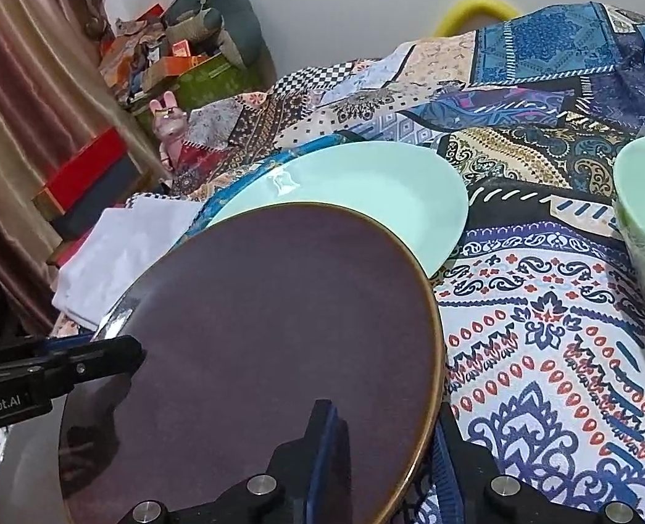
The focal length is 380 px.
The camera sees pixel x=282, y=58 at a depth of 61.6 inches.
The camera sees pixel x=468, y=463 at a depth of 3.0 inches.
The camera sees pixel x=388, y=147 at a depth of 10.8 inches.
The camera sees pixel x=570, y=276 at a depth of 5.3 inches.
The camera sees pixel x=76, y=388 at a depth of 6.9 inches.
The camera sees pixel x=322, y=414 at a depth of 4.1 inches.
